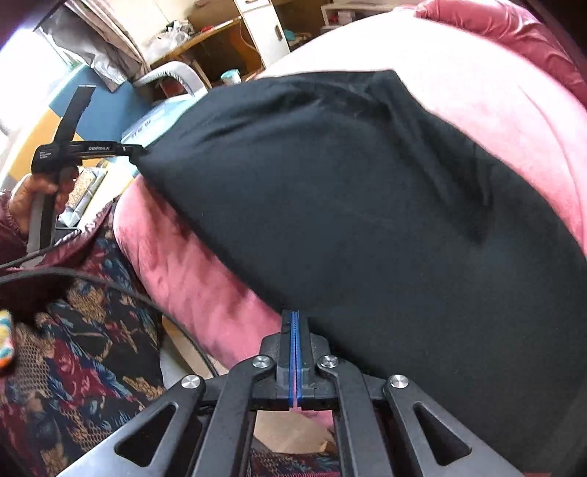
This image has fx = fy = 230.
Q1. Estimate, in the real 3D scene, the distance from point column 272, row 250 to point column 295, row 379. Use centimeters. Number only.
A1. 9.9

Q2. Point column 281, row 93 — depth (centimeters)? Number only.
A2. 20.2

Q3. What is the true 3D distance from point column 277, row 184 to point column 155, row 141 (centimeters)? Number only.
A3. 27.4

